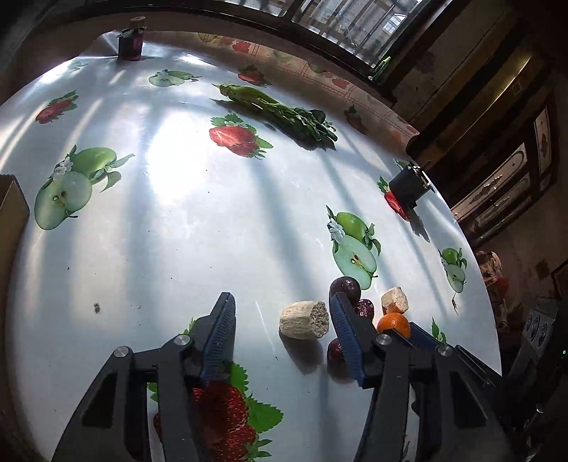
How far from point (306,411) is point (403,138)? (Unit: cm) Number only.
66.3
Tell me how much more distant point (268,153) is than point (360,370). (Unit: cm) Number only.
15.8
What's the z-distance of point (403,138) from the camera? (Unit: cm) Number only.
51.4
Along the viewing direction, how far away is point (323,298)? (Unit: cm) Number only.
16.0
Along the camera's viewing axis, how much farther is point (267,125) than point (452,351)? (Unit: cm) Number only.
20.5
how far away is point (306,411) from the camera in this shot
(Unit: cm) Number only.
10.7
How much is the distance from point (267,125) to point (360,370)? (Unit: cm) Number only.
28.7
